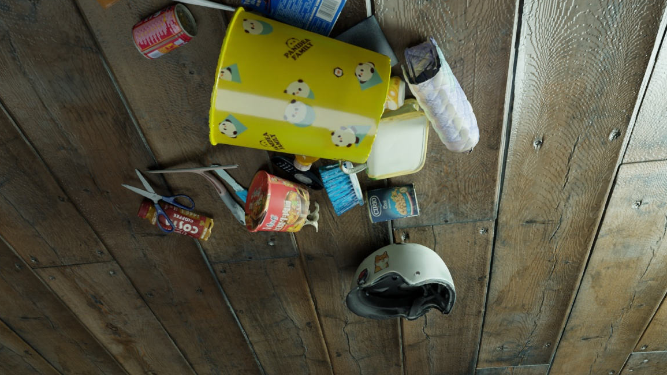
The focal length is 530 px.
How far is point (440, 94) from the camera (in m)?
0.914
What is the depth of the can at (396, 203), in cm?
119.9
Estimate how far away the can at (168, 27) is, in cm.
90.6
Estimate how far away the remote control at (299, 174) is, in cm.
116.0
